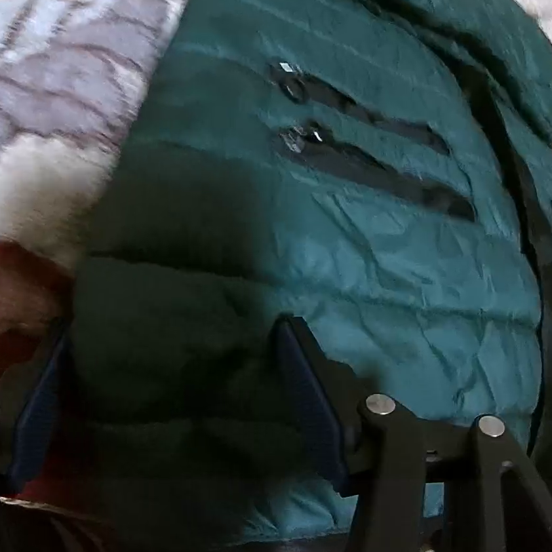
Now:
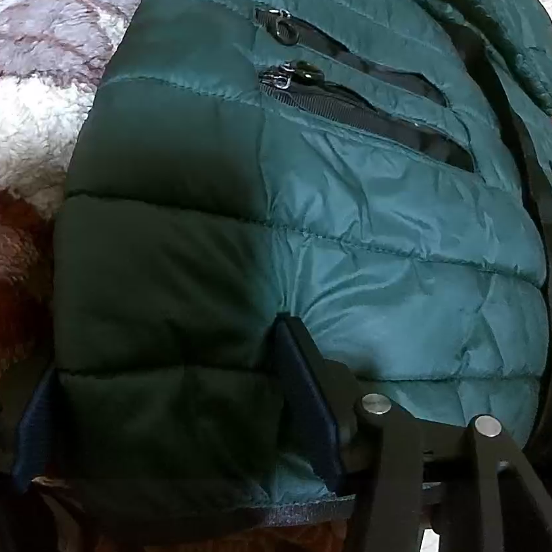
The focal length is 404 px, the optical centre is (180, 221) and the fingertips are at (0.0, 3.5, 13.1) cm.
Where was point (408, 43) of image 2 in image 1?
[414, 90]
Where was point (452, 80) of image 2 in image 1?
[457, 127]
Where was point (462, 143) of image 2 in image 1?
[464, 193]
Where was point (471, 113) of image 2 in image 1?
[473, 160]
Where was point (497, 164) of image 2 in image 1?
[497, 212]
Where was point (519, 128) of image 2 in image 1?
[521, 170]
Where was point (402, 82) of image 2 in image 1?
[408, 133]
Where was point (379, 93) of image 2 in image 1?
[386, 146]
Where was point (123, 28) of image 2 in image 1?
[142, 85]
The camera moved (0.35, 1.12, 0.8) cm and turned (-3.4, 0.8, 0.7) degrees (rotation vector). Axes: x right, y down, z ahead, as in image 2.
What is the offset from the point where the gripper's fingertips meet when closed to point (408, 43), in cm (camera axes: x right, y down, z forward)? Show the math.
Same point in image 1: (414, 90)
Lens distortion: too large to triangulate
Depth ≈ 18.4 cm
Right of the camera ≈ 12.7 cm
Down from the camera ≈ -9.9 cm
From the fingertips = (right, down, depth) − fingertips = (12.7, -9.9, 18.4) − (0.0, 3.5, 13.1) = (12.7, -13.4, 5.3) cm
Between the fingers? no
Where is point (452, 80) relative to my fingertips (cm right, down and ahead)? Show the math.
Same point in image 1: (457, 127)
Lens distortion: too large to triangulate
Depth ≈ 18.3 cm
Right of the camera ≈ 15.6 cm
Down from the camera ≈ -8.1 cm
From the fingertips = (right, down, depth) − fingertips = (15.6, -8.1, 18.3) − (0.0, 3.5, 13.1) = (15.6, -11.6, 5.2) cm
Between the fingers? no
